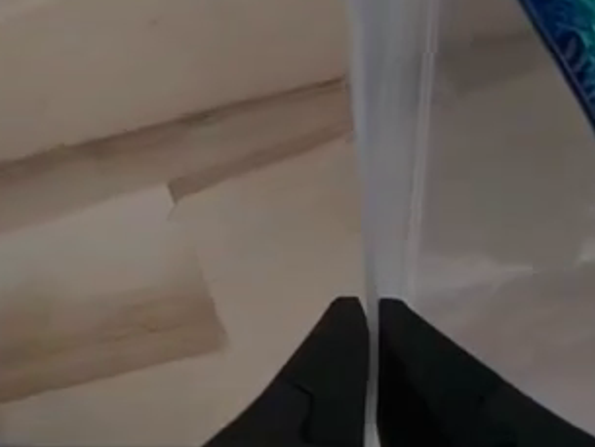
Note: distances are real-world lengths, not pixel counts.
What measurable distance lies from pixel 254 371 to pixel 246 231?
0.038 m

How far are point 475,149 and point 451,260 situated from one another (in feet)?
0.085

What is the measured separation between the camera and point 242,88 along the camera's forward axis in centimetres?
14.2

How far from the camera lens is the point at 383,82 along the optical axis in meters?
0.136

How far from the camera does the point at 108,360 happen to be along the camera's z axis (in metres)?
0.171

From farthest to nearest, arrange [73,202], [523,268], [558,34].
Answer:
[73,202]
[523,268]
[558,34]

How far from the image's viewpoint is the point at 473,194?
0.138 m

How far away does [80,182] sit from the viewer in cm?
15.8

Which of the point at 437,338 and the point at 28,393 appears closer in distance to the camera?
the point at 437,338

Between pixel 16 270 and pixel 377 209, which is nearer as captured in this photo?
pixel 377 209

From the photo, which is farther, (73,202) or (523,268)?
(73,202)

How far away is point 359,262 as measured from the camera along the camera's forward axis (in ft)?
0.486

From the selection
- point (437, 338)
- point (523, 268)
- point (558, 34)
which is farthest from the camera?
point (523, 268)

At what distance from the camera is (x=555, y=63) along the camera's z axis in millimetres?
127

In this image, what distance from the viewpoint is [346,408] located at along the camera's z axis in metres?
0.066

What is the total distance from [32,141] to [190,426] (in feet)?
0.278

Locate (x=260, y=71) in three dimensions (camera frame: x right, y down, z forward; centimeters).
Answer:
(-0.8, -3.4, 14.0)

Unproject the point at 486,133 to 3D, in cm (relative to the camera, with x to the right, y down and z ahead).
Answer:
(4.1, -1.9, 13.4)

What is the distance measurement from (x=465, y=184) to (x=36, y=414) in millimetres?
135

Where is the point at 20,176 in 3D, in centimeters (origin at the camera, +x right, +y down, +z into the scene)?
(-7.0, -1.2, 16.1)

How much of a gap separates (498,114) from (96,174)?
9.5cm

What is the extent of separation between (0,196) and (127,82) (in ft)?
0.156

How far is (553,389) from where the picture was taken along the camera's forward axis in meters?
0.146
